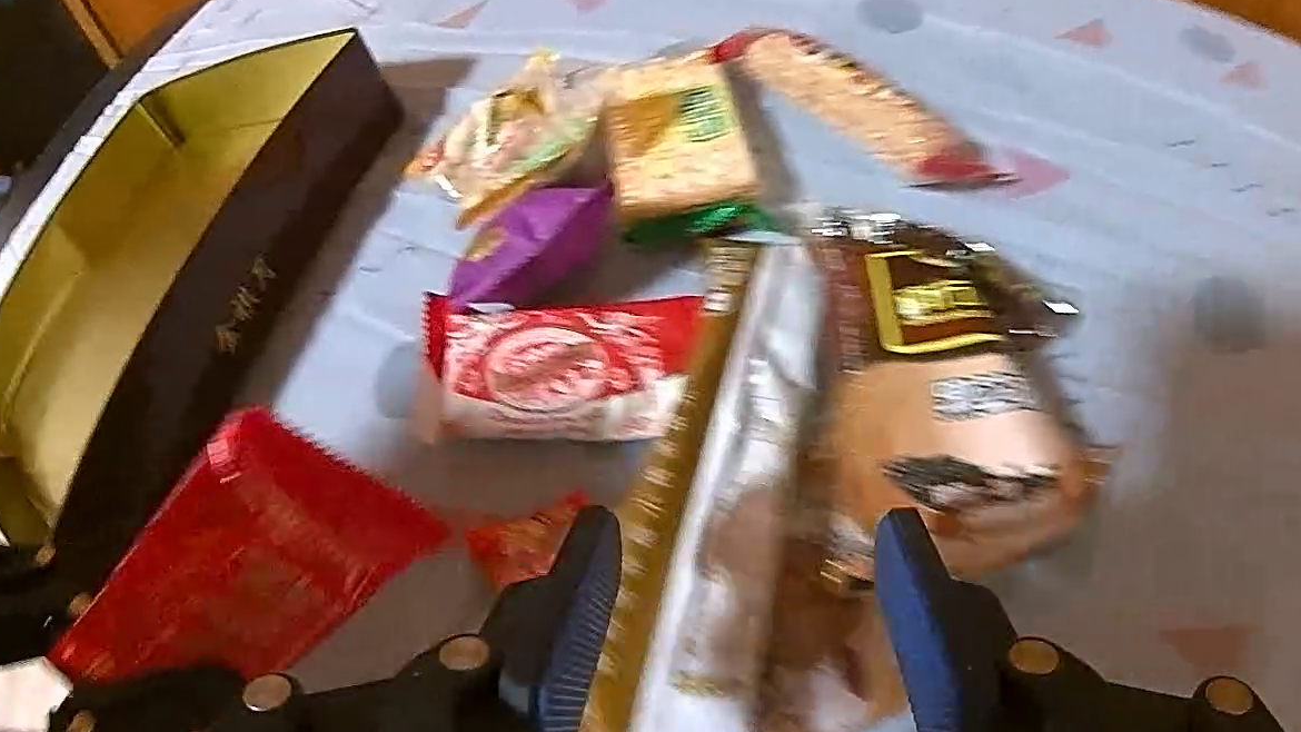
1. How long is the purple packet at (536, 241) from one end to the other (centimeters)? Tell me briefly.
About 6 cm, I think.
